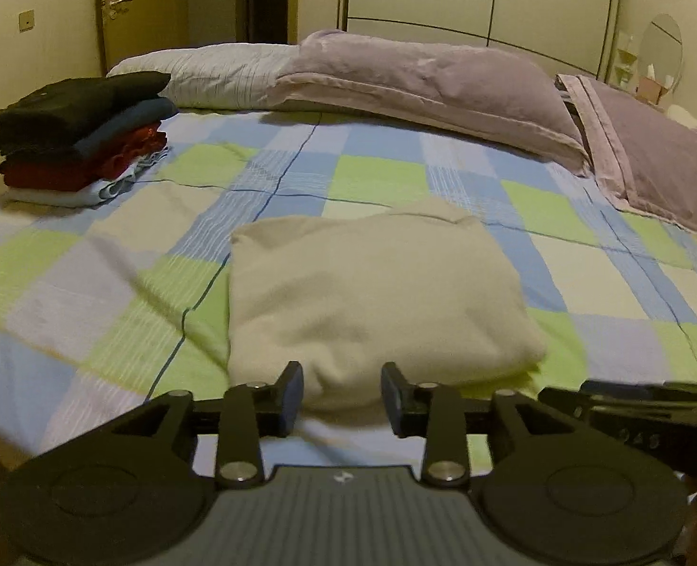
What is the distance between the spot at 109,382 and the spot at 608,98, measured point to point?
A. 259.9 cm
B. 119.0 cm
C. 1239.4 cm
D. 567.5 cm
B. 119.0 cm
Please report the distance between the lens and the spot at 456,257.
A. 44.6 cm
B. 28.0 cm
B. 28.0 cm
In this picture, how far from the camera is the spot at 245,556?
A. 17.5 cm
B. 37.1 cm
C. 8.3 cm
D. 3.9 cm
D. 3.9 cm
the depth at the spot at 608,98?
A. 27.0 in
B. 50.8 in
A. 27.0 in
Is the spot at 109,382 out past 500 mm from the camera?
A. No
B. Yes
A. No
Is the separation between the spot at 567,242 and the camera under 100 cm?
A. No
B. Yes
B. Yes
